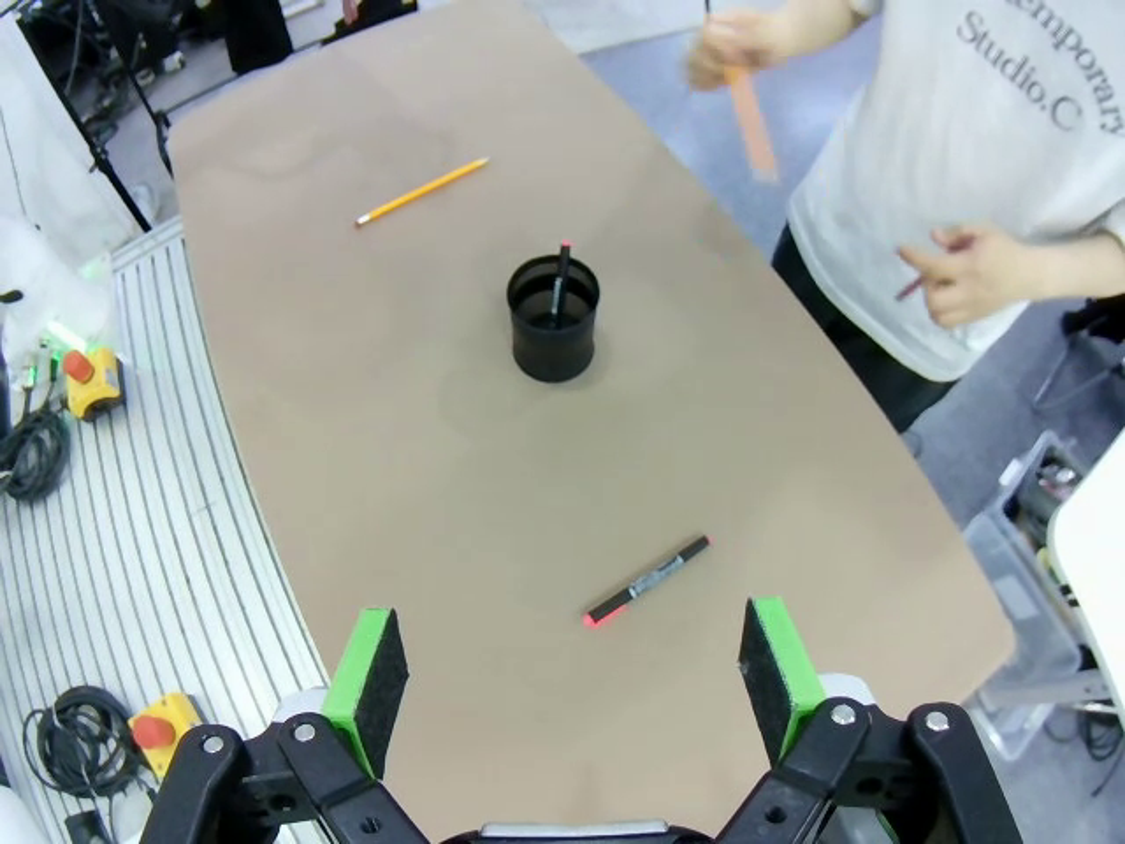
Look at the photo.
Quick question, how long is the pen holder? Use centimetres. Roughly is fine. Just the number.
12
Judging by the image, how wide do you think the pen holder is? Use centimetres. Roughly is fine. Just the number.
7
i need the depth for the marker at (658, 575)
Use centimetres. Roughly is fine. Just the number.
55
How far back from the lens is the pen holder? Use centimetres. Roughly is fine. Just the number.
56
